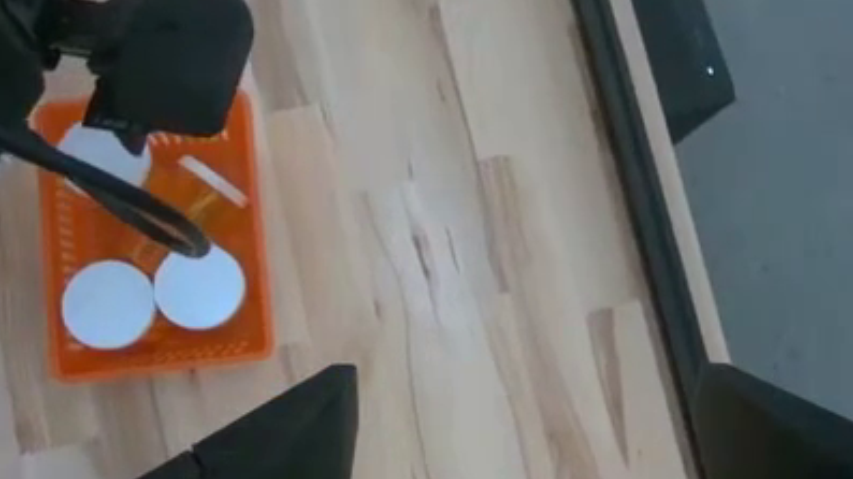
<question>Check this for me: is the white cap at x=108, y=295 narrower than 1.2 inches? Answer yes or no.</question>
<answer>no</answer>
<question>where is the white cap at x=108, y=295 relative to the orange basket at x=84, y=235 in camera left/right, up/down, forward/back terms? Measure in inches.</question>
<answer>right by 1.4 inches, down by 1.3 inches, back by 1.6 inches</answer>
